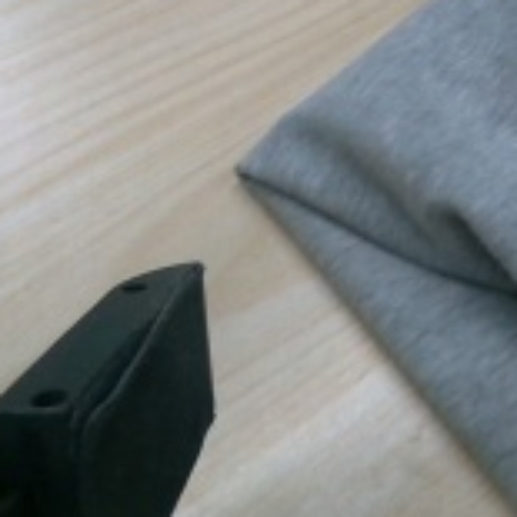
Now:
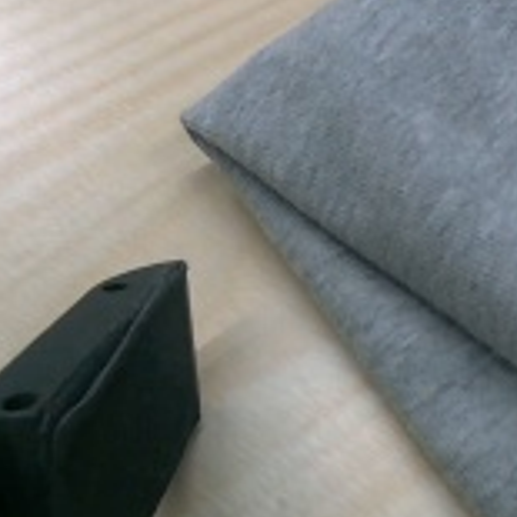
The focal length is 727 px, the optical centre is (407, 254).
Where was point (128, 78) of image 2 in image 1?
[181, 92]
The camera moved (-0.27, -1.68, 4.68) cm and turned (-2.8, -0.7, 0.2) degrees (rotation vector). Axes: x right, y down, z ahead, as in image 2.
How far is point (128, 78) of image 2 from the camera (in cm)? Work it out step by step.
Same point in image 1: (181, 92)
Lens distortion: small
Corrected for the turn = (181, 92) rotated by (2.8, 0.7, -0.2) degrees = (187, 56)
Disparity in x = 187 - 128 = 59 px
Pixels from centre = 187 - 407 = -220 px
Depth = (focal length × move right - pixels from centre × move ahead) / disparity = (727 × (-0.27) - (-220) × 4.68) / 59 = (-196.29 - (-1029.6)) / 59 = 833.31 / 59 = 14.1 cm
